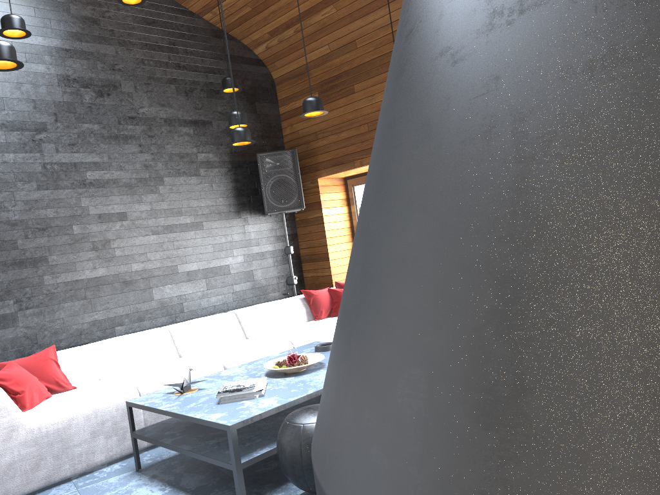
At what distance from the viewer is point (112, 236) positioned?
549cm

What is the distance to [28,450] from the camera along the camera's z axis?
10.9 ft

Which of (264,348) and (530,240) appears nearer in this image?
(530,240)

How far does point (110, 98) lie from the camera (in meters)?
5.60

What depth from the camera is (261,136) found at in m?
6.87

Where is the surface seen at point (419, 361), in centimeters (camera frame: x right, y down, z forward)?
(9, 11, 56)

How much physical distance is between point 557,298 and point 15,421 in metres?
3.59

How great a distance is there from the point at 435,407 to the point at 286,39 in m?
6.55

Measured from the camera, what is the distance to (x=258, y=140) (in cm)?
683

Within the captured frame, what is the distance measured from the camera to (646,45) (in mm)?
463

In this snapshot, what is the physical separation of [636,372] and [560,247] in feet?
0.36

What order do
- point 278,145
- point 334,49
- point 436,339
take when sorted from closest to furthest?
point 436,339
point 334,49
point 278,145

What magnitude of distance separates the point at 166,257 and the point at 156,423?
2.55 meters

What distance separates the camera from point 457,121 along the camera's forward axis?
1.92ft

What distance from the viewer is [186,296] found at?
5981 millimetres

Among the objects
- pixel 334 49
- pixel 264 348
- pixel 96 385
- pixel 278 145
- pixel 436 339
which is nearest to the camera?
pixel 436 339

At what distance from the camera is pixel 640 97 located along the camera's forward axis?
455mm

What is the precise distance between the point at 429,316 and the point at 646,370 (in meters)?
0.20

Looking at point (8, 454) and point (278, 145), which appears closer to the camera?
point (8, 454)

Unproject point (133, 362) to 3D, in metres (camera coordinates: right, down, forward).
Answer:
(-1.55, 0.91, 4.49)

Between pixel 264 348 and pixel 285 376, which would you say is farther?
pixel 264 348

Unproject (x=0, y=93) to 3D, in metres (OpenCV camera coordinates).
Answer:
(-2.84, -1.32, 4.92)

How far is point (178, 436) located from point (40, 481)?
88 centimetres
